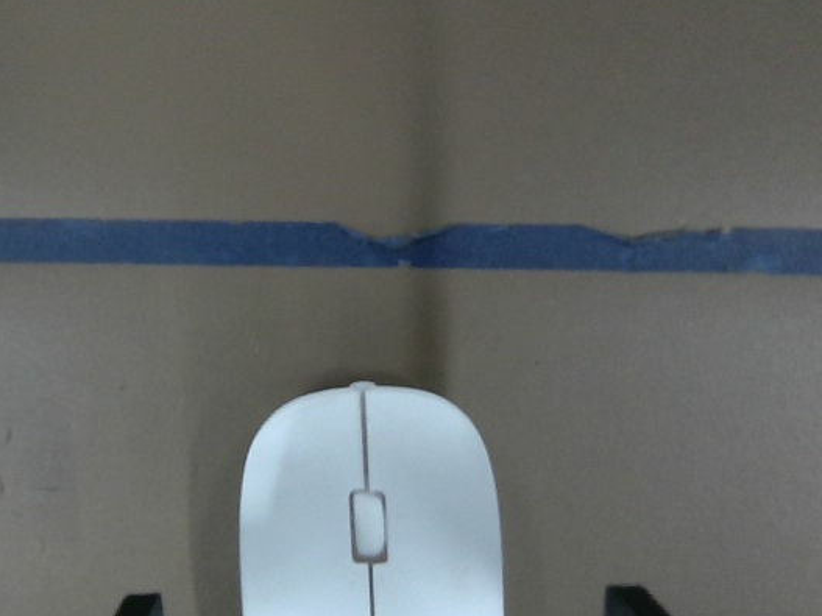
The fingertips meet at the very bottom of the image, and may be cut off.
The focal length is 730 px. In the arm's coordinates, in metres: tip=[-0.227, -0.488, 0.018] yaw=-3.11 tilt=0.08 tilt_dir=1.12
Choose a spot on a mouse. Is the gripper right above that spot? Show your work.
Mouse: pixel (370, 555)
Spot straight below the gripper: (379, 605)
Offset right in the image ~ -0.002 m
Offset up in the image ~ 0.013 m
Image right, in the arm's axes = (cos(yaw), sin(yaw)) = (cos(-3.11), sin(-3.11)) = (-1.000, -0.032)
Image up, in the arm's axes = (-sin(yaw), cos(yaw)) = (0.032, -1.000)
Move = offset right * image right + offset up * image up = -0.002 * (-1.000, -0.032) + 0.013 * (0.032, -1.000) = (0.002, -0.013) m
Goal = tip + move = (-0.227, -0.488) + (0.002, -0.013) = (-0.225, -0.501) m
Length of the move = sqrt(0.002**2 + (-0.013)**2) = 0.013 m
Lined up (within 0.02 m)? 0.013 < 0.02, so yes
